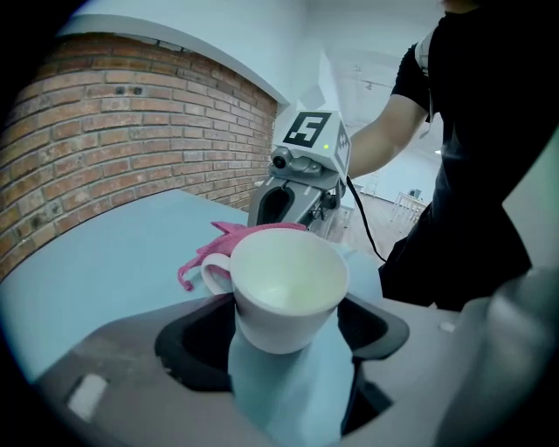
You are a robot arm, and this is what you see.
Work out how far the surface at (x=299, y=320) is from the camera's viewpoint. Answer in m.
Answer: 0.068 metres
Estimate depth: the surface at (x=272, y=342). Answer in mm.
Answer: 93 millimetres
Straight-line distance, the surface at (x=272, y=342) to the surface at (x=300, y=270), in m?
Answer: 0.070 metres
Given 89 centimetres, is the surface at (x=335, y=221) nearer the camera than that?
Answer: no
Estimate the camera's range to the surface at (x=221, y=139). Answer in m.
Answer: 0.630 metres
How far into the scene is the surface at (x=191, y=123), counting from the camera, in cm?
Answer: 44.7 centimetres
